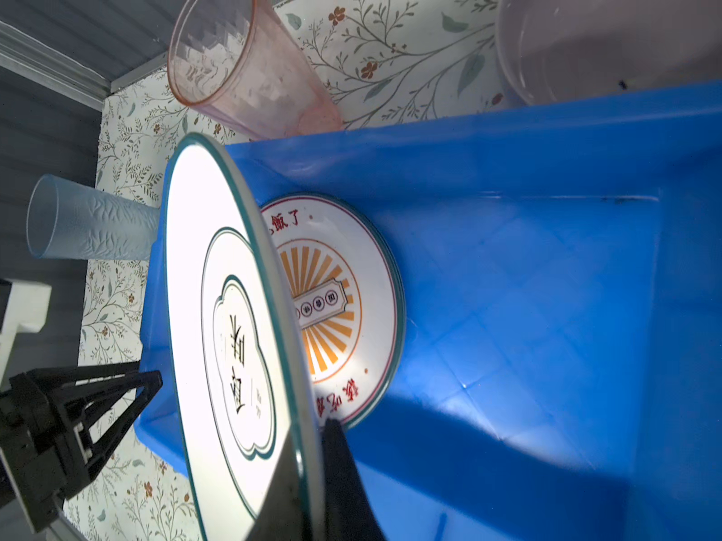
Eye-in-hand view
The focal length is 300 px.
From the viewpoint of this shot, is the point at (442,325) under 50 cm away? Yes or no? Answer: Yes
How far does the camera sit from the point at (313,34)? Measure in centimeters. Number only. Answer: 31.4
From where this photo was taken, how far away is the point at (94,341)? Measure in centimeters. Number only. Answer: 46.0
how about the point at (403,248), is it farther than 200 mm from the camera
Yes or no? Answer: Yes
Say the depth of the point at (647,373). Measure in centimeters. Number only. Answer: 19.9
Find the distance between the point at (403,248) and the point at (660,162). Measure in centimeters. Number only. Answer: 14.5
